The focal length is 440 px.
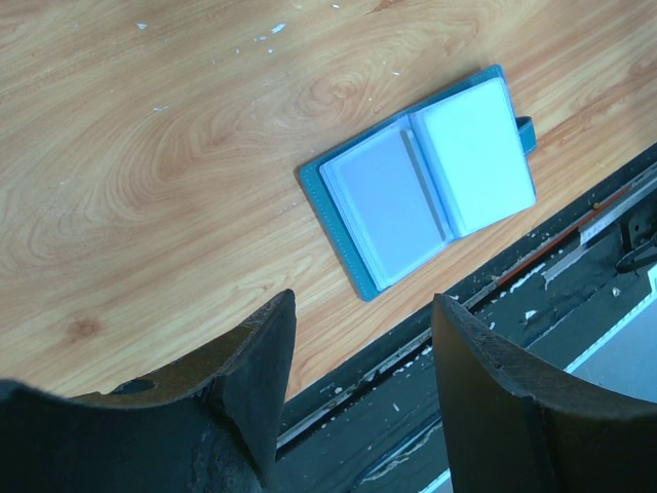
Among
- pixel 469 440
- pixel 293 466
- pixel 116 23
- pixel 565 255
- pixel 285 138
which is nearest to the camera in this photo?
pixel 469 440

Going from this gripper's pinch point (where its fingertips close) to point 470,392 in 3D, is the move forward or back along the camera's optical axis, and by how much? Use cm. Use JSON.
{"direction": "back", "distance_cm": 5.7}

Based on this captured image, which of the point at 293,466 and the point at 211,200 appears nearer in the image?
the point at 211,200

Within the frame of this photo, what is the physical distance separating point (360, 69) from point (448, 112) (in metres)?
0.06

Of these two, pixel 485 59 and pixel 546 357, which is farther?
pixel 546 357

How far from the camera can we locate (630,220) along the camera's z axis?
1.286 feet

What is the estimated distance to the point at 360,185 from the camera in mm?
280

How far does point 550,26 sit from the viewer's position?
32.0 centimetres

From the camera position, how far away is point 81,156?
0.23 metres

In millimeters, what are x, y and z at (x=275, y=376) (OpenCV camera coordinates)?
(-13, 33, 114)

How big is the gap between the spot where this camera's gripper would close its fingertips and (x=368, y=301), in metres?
0.16

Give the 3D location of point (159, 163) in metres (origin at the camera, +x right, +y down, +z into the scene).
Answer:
(-0.090, -0.044, 0.247)

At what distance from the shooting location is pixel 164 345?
26.9 cm

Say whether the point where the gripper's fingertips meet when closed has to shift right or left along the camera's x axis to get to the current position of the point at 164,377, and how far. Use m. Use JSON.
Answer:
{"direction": "left", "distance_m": 0.041}

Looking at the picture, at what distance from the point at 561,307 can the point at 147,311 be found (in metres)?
0.34

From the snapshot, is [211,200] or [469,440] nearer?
[469,440]

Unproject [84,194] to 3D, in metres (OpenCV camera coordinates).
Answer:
(-0.124, -0.027, 0.238)

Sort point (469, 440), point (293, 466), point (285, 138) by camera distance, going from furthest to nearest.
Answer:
point (293, 466) > point (285, 138) > point (469, 440)

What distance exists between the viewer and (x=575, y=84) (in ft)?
1.12

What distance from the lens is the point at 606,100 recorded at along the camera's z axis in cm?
35.6

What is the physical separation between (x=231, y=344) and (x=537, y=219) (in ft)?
1.06

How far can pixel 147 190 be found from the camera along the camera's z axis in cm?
24.8

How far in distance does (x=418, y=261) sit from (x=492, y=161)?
84mm

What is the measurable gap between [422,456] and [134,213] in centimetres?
28.7

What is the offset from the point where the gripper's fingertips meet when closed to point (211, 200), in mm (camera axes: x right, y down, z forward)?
(-78, -45, 112)

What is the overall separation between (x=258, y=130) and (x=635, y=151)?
34.7 centimetres

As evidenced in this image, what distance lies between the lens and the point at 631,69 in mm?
360
